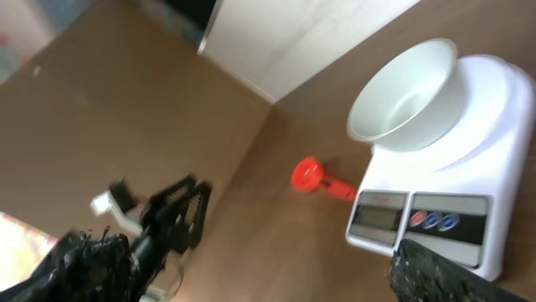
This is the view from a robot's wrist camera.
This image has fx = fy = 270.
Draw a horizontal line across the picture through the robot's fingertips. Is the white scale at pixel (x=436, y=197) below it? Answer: No.
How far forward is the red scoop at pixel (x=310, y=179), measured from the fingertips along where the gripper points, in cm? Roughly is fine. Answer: 33 cm from the fingertips.
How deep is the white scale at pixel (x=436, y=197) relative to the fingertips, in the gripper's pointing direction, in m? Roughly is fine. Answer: Estimated 0.13 m.
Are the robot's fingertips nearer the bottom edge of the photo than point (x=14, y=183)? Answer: Yes.
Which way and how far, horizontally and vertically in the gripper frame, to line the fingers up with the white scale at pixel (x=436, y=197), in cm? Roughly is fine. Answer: It's 15 cm to the right and 7 cm down.
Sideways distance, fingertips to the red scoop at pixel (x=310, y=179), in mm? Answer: Looks like 73 mm to the right.
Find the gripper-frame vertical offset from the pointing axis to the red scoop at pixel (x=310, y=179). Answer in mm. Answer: In the end effector's frame, the vertical correction needed to align with the red scoop at pixel (x=310, y=179) is 163 mm down.
